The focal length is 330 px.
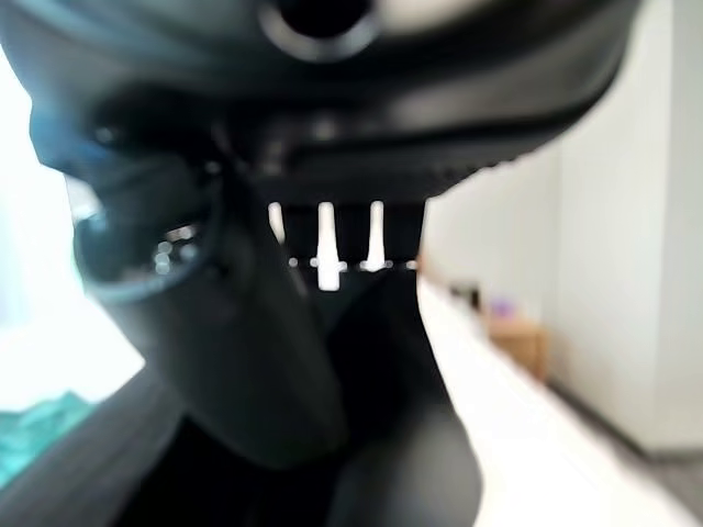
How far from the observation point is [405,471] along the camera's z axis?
7.4 cm

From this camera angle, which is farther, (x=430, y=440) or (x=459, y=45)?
(x=430, y=440)

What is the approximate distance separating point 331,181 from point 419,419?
0.061 metres

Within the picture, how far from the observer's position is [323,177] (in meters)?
0.066

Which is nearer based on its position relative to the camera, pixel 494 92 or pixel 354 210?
pixel 494 92

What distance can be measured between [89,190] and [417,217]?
86 millimetres

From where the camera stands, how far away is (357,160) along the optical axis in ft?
0.199

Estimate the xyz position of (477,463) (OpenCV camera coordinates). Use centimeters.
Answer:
(3.3, 4.9, 8.5)

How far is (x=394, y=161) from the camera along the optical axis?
0.203 ft

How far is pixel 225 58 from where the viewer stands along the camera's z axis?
4.6 centimetres

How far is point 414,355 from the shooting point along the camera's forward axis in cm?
9.2

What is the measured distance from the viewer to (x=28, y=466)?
0.069m

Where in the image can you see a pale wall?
(615,219)

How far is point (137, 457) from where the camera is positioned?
0.066 meters

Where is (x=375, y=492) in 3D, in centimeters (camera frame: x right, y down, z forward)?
(0.5, 4.7, 7.2)

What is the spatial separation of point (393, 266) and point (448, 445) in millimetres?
57

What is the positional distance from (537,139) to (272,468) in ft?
0.283

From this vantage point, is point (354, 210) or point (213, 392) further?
point (354, 210)
